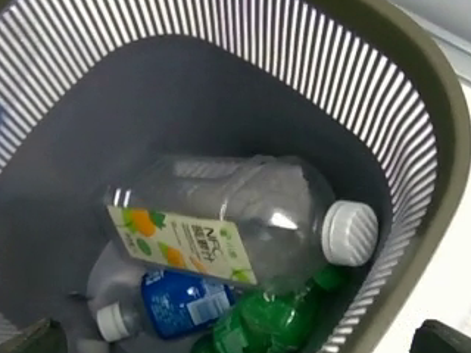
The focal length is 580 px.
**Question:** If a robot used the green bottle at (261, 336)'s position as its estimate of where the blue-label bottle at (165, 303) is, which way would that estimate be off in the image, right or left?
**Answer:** right

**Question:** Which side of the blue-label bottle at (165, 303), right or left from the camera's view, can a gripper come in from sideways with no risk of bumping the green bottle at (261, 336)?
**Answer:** left

